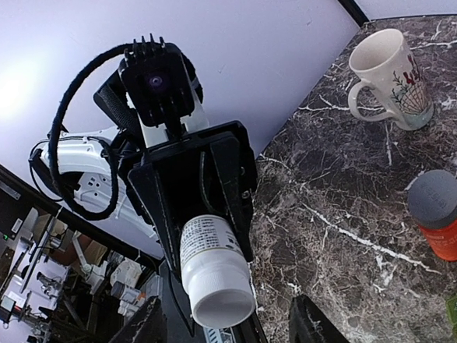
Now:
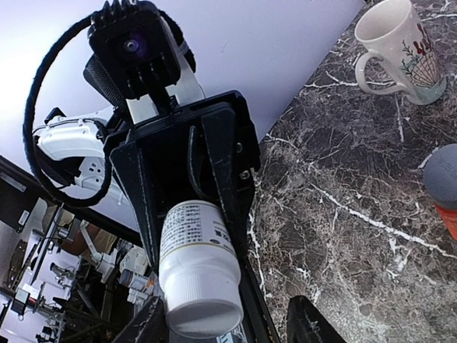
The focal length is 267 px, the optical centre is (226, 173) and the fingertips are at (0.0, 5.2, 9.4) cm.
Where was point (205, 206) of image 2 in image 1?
[217, 219]
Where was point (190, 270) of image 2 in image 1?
[212, 268]
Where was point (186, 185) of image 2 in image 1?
[198, 202]
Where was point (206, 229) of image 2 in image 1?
[221, 237]
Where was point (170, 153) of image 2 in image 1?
[183, 175]
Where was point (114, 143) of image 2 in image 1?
[129, 164]
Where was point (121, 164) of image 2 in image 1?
[140, 183]
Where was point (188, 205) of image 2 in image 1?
[202, 218]
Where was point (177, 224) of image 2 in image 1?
[195, 234]
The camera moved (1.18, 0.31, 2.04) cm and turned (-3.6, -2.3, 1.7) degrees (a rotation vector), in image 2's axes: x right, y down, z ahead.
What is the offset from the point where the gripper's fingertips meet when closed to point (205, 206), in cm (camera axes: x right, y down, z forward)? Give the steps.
Match in image 1: (217, 219)
Lens distortion: small
Corrected for the turn = (217, 219) rotated by (3.6, 2.3, -1.7) degrees = (229, 202)
Disparity in x = 229 - 205 = 24 px
Pixels from centre = 229 - 226 = 3 px
Depth = (focal length * move right - pixels from centre * move ahead) / disparity = (267 * 1.18 - 3 * 2.04) / 24 = (315.06 - 6.12) / 24 = 308.94 / 24 = 12.9 cm
Right of the camera = (x - centre x) * depth / focal length = (205 - 226) * 12.9 / 267 = -1.0 cm
Down from the camera = (y - centre y) * depth / focal length = (206 - 173) * 12.9 / 267 = 1.6 cm
Offset = (right, down, depth) - fingertips = (-1.0, 1.6, 12.9) - (0.0, 5.2, 9.4) = (-1.0, -3.6, 3.5) cm
Between the fingers? no
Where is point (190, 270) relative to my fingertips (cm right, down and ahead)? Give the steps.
Match in image 1: (212, 268)
Lens distortion: small
Corrected for the turn = (212, 268) rotated by (3.6, 2.3, -1.7) degrees = (225, 250)
Disparity in x = 225 - 190 = 35 px
Pixels from centre = 225 - 226 = -1 px
Depth = (focal length * move right - pixels from centre * move ahead) / disparity = (267 * 1.18 - (-1) * 2.04) / 35 = (315.06 - (-2.04)) / 35 = 317.1 / 35 = 9.1 cm
Right of the camera = (x - centre x) * depth / focal length = (190 - 226) * 9.1 / 267 = -1.2 cm
Down from the camera = (y - centre y) * depth / focal length = (270 - 173) * 9.1 / 267 = 3.3 cm
Offset = (right, down, depth) - fingertips = (-1.2, 3.3, 9.1) - (0.0, 5.2, 9.4) = (-1.2, -1.9, -0.3) cm
Between the fingers? maybe
